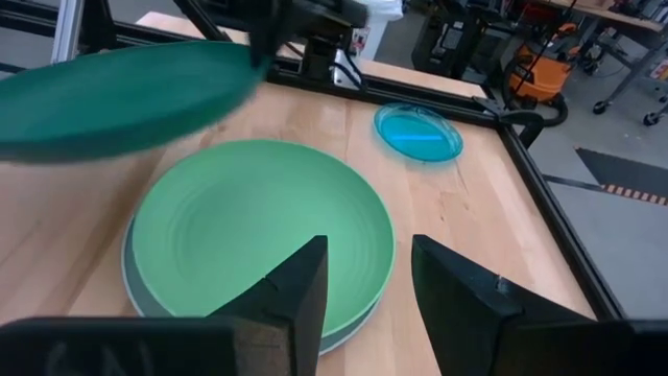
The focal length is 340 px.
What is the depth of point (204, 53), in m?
0.358
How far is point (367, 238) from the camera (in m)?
0.368
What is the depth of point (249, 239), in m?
0.352
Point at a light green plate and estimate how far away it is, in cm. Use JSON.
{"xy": [256, 194], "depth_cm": 39.4}
